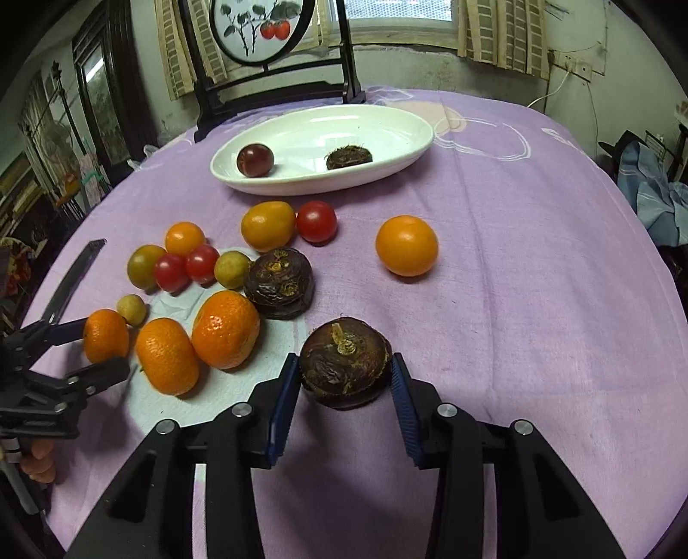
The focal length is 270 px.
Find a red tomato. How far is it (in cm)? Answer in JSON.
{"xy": [316, 220], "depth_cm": 17.9}
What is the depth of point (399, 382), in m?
0.101
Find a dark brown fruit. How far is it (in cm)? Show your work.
Pixel: (345, 360)
Edge pixels: (315, 399), (374, 329)
Size in pixels = sqrt((374 - 315)^2 + (399 - 329)^2) = 92 px
True size: about 4.0 cm
Depth = focal length * true size / size in pixels = 270 * 4.0 / 92 = 11.7 cm
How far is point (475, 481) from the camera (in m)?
0.046
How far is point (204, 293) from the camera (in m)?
0.177
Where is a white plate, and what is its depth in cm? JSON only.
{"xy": [302, 138], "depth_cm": 31.8}
